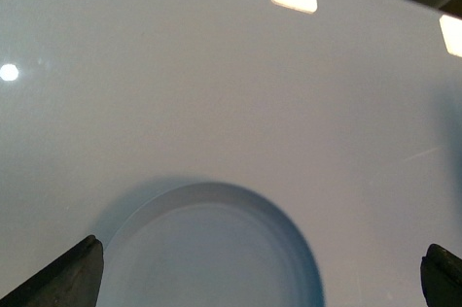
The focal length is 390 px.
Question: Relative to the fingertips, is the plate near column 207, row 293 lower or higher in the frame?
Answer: Lower

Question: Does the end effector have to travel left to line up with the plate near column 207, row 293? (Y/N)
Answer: Y

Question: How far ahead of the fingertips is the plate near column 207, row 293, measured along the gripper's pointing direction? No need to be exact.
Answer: About 15 centimeters

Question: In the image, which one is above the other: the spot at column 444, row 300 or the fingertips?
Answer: The fingertips

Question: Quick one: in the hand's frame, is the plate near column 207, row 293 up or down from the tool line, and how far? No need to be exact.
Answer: Down by 18 centimeters

